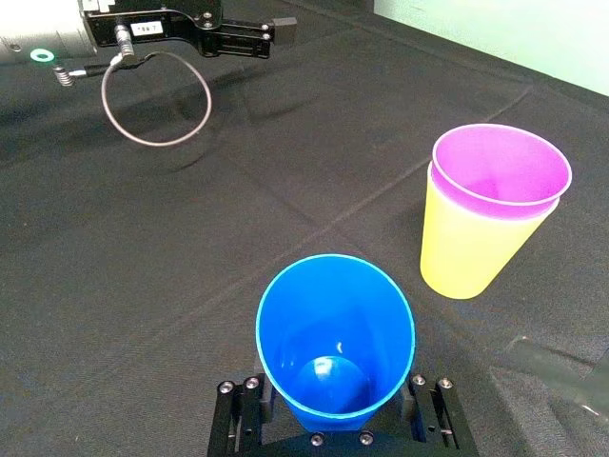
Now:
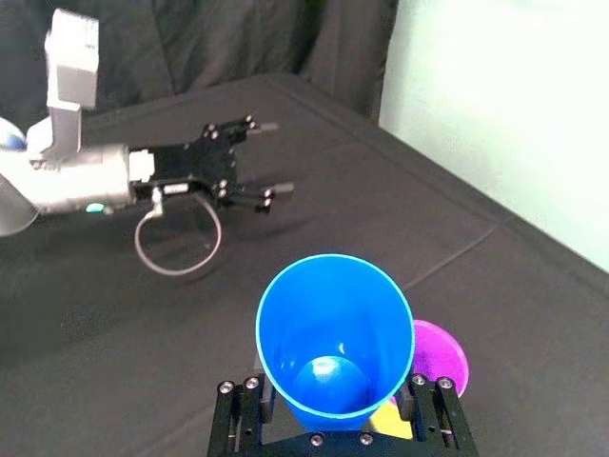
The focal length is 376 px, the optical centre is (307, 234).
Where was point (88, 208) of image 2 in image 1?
[32, 56]
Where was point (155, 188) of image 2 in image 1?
[119, 25]
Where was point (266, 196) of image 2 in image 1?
[264, 30]
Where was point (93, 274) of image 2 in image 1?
[61, 173]
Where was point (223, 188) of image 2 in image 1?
[208, 19]
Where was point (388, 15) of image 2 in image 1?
out of view
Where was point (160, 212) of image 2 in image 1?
[129, 54]
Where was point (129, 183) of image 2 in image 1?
[84, 14]
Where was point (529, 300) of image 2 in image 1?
[586, 150]
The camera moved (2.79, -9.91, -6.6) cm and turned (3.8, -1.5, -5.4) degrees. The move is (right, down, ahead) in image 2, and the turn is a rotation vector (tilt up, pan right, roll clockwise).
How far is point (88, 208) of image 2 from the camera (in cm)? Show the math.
Match in image 1: (32, 56)
Lens distortion: small
Corrected for the turn = (32, 56) rotated by (-3.8, 1.5, 5.4) degrees = (71, 65)
Shift in y = 65 - 208 = -143 px
Pixels from centre = 65 - 234 = -169 px
Depth = (focal length · move down - pixels from centre · move ahead) / shift = (376 · (-9.91) - (-169) · (-6.6)) / (-143) = (-3726.16 - 1115.4) / (-143) = -4841.56 / (-143) = 33.9 cm
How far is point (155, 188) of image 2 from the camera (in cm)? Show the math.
Match in image 1: (119, 25)
Lens distortion: small
Corrected for the turn = (119, 25) rotated by (-3.8, 1.5, 5.4) degrees = (156, 43)
Shift in y = 43 - 188 = -145 px
Pixels from centre = 43 - 234 = -191 px
Depth = (focal length · move down - pixels from centre · move ahead) / shift = (376 · (-9.91) - (-191) · (-6.6)) / (-145) = (-3726.16 - 1260.6) / (-145) = -4986.76 / (-145) = 34.4 cm
